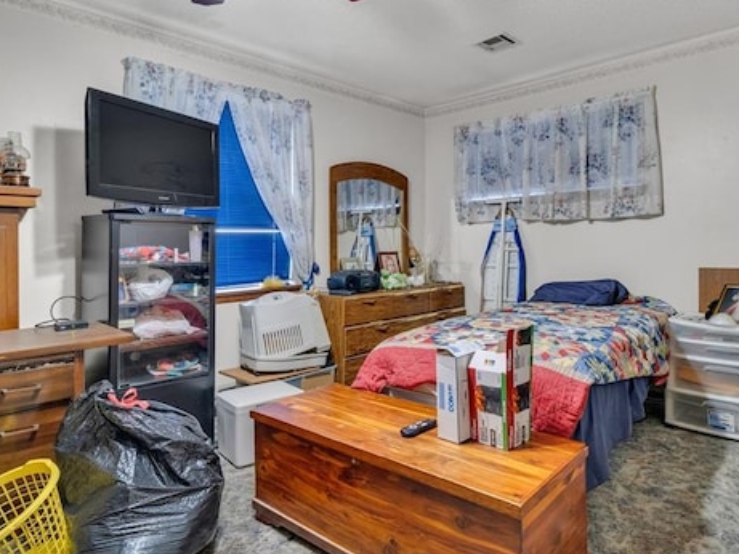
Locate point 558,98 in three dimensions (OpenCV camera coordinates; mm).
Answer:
(1501, -1411, 4062)

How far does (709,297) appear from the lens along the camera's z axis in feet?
11.0

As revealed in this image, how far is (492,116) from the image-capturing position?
4.47 meters

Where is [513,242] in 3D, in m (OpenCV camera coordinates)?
(1.22, -0.29, 4.32)

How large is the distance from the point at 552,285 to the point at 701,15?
1.91m

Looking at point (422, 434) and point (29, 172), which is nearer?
point (422, 434)

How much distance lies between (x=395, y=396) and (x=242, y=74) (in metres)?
2.50

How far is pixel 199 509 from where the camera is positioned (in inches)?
68.8

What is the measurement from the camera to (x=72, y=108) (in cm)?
288

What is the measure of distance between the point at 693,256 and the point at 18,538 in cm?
389

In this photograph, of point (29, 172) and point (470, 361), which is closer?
point (470, 361)

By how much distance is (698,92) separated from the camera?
341cm

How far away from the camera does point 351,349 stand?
11.8 feet

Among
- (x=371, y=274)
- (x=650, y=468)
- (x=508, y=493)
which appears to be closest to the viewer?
(x=508, y=493)

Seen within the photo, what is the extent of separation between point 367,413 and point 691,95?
317 centimetres

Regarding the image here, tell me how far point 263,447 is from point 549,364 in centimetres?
119

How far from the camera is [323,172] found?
4119mm

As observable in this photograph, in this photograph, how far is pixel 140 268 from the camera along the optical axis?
2824 millimetres

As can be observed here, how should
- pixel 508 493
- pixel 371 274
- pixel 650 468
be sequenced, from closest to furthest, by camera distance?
pixel 508 493 → pixel 650 468 → pixel 371 274

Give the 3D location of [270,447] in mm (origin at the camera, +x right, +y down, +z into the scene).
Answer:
(-390, 675, 2029)

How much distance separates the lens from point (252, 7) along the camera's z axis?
2.92 m

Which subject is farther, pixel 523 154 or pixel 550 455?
pixel 523 154

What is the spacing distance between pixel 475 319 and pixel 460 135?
222cm
